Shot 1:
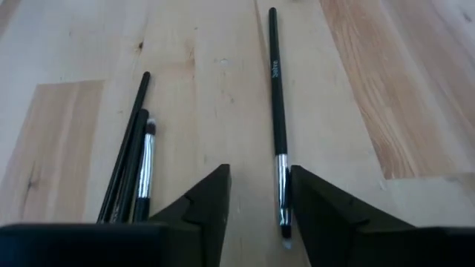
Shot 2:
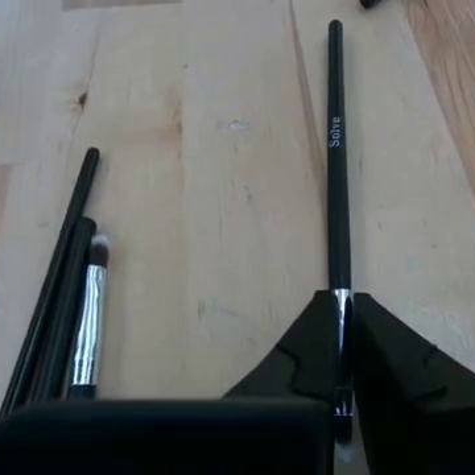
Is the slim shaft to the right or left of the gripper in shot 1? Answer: left
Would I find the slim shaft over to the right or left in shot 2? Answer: right
